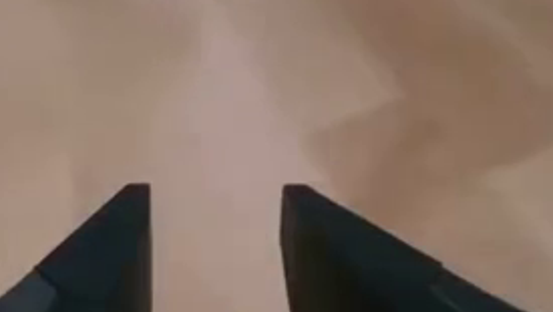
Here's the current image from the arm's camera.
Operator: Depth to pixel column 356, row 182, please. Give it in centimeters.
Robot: Somewhere near 24.7 cm.
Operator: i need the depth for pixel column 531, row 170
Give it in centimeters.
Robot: I'd say 24.3 cm.
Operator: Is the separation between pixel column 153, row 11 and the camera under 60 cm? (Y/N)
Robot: Y
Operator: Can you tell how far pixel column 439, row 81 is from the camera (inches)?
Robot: Pixel column 439, row 81 sits about 11.1 in away.
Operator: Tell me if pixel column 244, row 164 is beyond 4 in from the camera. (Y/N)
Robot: Y
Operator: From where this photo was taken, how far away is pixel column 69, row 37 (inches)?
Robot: 13.5 in or so.
